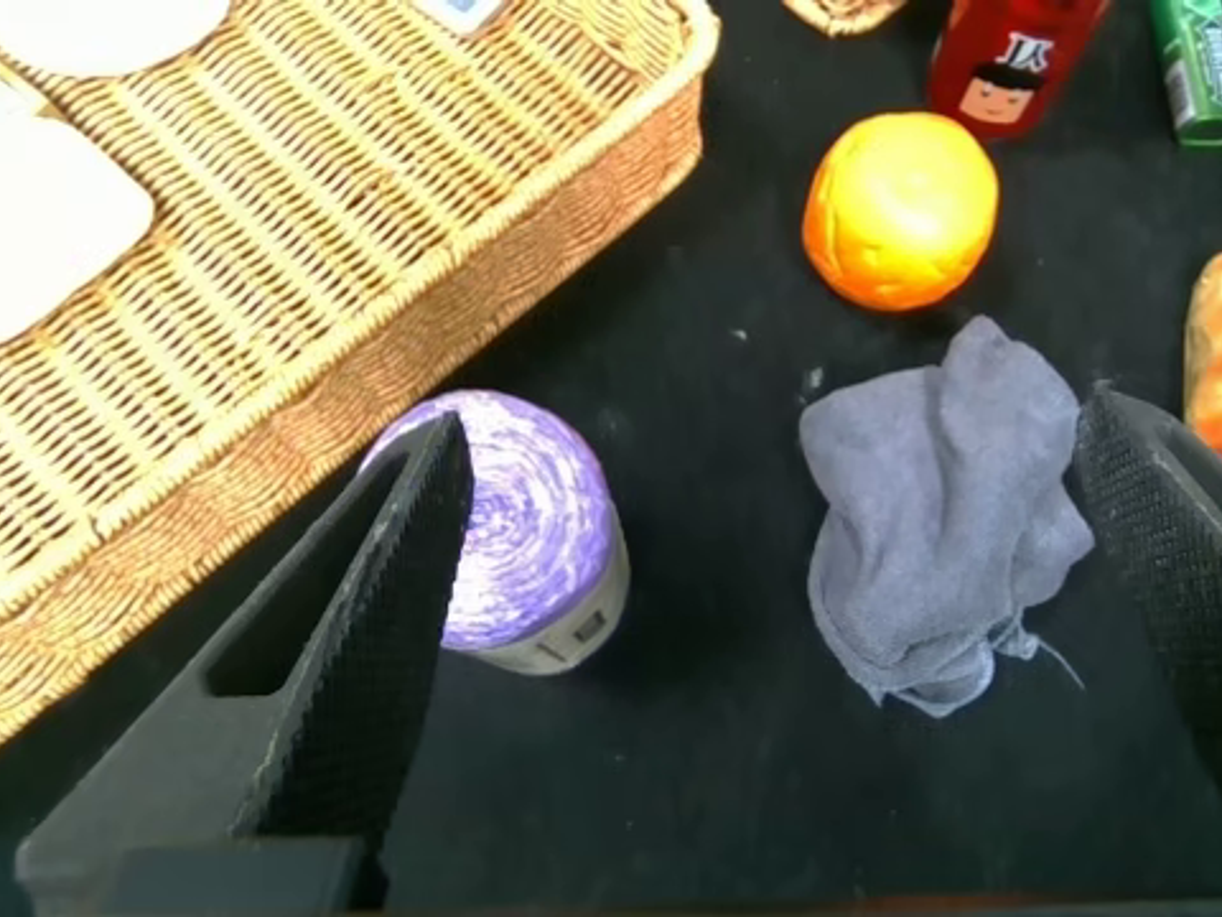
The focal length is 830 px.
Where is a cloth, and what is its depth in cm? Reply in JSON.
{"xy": [950, 520], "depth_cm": 25.8}
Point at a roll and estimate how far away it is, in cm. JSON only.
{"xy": [515, 520], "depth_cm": 19.2}
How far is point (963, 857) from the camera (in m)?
0.279
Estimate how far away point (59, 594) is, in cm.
24.0
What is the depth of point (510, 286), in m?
0.307
